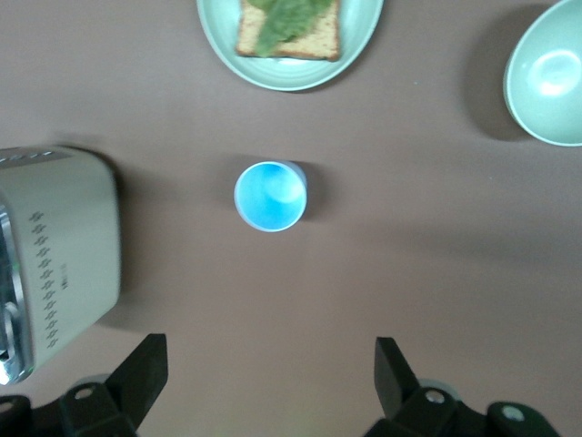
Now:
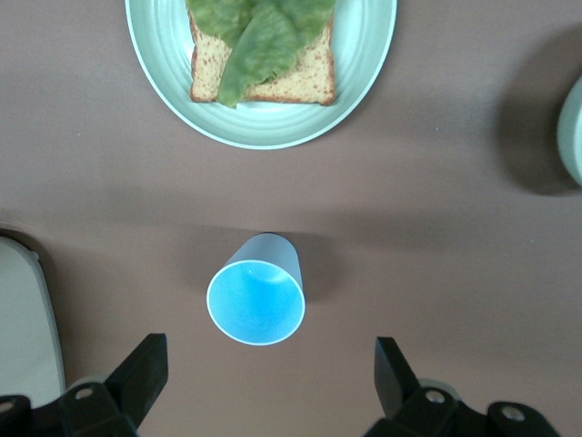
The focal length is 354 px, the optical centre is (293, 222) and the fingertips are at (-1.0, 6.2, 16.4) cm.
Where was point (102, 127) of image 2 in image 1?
[170, 74]
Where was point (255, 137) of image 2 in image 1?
[280, 82]
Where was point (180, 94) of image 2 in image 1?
[228, 49]
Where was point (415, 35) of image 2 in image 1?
[399, 11]
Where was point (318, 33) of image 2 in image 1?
[328, 5]
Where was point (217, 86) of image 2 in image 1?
[255, 43]
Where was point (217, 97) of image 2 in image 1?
[255, 51]
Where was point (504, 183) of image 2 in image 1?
[468, 128]
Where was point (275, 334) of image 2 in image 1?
[283, 223]
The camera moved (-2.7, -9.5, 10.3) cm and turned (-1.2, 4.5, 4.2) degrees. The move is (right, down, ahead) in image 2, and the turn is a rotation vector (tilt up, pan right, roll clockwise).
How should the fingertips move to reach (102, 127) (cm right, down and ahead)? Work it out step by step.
In image 1: (170, 74)
Lens distortion: small
Corrected for the turn = (170, 74) rotated by (1.2, -4.5, -4.2) degrees = (125, 71)
Disparity in y = 71 - 127 = -56 px
Pixels from centre = 71 - 222 = -151 px
Depth = (focal length * move down - pixels from centre * move ahead) / disparity = (354 * (-9.5) - (-151) * 10.3) / (-56) = (-3363 - (-1555.3)) / (-56) = -1807.7 / (-56) = 32.3 cm
Right of the camera ~ -17.7 cm
Down from the camera ~ -8.8 cm
Offset = (right, down, depth) - fingertips = (-17.7, -8.8, 32.3) - (-1.0, 6.2, 16.4) = (-16.7, -15.0, 15.9) cm
Would closing now pinch that exact spot? no
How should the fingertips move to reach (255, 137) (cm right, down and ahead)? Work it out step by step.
In image 1: (280, 82)
Lens distortion: small
Corrected for the turn = (280, 82) rotated by (1.2, -4.5, -4.2) degrees = (241, 75)
Disparity in y = 75 - 137 = -62 px
Pixels from centre = 75 - 222 = -147 px
Depth = (focal length * move down - pixels from centre * move ahead) / disparity = (354 * (-9.5) - (-147) * 10.3) / (-62) = (-3363 - (-1514.1)) / (-62) = -1848.9 / (-62) = 29.8 cm
Right of the camera = (x - centre x) * depth / focal length = (255 - 293) * 29.8 / 354 = -3.2 cm
Down from the camera = (y - centre y) * depth / focal length = (137 - 222) * 29.8 / 354 = -7.2 cm
Offset = (right, down, depth) - fingertips = (-3.2, -7.2, 29.8) - (-1.0, 6.2, 16.4) = (-2.2, -13.4, 13.4) cm
Would closing now pinch that exact spot? no
